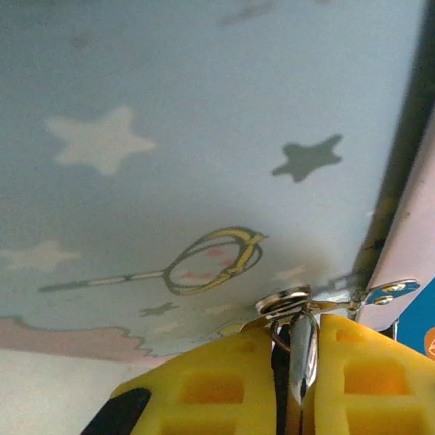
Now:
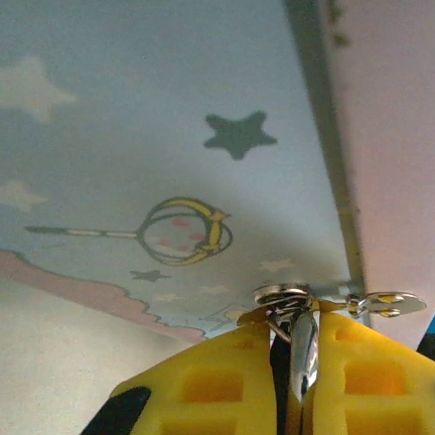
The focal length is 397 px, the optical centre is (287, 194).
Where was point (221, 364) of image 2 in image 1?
on the gripper
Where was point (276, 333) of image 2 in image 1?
moved
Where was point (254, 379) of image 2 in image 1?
on the gripper
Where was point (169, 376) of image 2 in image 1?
on the gripper
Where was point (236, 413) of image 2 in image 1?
on the gripper
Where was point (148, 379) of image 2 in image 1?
on the gripper
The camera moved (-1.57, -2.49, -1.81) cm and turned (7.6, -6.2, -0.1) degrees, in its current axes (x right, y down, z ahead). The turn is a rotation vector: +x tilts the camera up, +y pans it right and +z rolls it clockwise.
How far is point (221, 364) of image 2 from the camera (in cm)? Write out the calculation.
Same point in image 1: it moves with the camera, so can't triangulate
Estimated depth ~ 7.1 cm
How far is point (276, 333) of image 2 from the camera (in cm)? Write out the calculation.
Same point in image 1: it moved, so can't triangulate
Estimated depth ~ 8.2 cm
